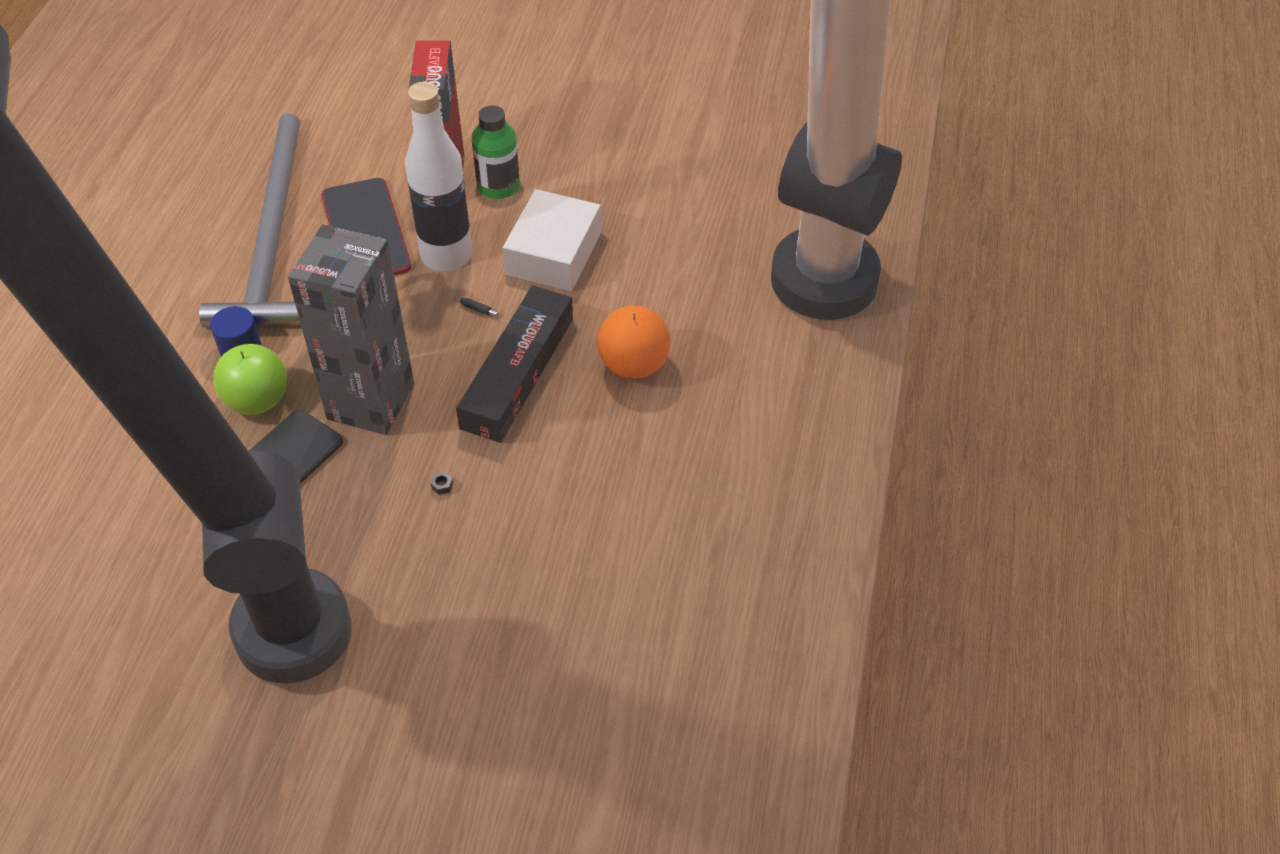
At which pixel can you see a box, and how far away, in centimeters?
(353, 327), 133.4 centimeters

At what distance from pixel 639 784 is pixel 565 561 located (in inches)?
9.41

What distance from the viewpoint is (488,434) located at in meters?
1.453

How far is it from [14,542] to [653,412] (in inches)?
25.37

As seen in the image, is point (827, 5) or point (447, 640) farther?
point (447, 640)

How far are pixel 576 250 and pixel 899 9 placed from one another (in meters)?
0.655

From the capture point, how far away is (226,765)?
4.066 ft

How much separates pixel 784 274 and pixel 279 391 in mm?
554

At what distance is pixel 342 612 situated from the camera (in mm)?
1294

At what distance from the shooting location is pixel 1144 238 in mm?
2619

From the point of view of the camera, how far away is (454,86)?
1626 millimetres

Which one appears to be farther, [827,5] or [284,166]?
[284,166]

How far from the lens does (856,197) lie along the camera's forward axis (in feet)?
4.678

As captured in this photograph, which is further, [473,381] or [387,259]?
[473,381]

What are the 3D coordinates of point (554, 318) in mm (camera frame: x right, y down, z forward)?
(-91, -116, 1513)

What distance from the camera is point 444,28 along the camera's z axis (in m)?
1.879

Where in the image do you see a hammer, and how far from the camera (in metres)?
(268, 238), 1.602 metres

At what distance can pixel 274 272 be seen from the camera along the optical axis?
160.4cm

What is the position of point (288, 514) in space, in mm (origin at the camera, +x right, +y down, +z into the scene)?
(-286, 71, 1152)
